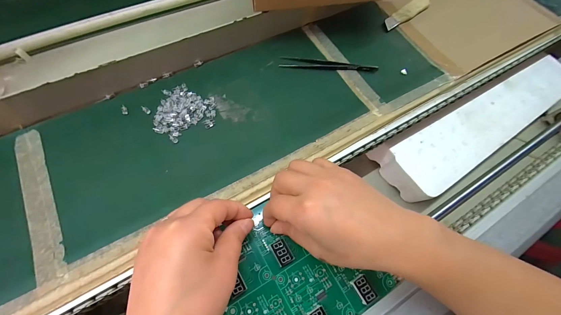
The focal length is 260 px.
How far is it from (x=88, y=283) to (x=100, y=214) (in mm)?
61

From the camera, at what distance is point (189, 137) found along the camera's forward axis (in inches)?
11.52

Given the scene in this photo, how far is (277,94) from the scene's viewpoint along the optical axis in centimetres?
32.7

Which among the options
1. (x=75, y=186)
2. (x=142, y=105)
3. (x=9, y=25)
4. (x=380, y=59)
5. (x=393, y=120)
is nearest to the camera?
(x=75, y=186)

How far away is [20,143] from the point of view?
27.6cm

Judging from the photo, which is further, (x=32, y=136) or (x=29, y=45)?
(x=29, y=45)

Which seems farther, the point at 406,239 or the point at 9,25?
the point at 9,25

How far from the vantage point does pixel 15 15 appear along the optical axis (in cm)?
148.0

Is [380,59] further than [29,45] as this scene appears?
No

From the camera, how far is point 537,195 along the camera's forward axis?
30.4 centimetres

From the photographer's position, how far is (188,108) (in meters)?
0.304

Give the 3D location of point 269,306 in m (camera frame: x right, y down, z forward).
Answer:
(-0.011, 0.140, 0.242)

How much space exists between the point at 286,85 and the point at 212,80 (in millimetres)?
95

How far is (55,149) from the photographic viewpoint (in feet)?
0.913

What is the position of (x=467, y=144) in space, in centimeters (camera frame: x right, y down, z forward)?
(28.8, -2.0, 39.8)

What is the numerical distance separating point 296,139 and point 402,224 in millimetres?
147

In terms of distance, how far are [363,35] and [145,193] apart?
367mm

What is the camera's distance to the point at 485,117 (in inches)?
16.75

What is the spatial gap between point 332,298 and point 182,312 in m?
0.151

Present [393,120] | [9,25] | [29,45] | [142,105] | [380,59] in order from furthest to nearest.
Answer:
[9,25] → [29,45] → [380,59] → [393,120] → [142,105]

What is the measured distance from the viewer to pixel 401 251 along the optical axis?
0.193 metres

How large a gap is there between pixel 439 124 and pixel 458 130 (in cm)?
3.3

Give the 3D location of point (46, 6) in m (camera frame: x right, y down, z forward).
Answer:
(-1.399, -0.904, 1.542)
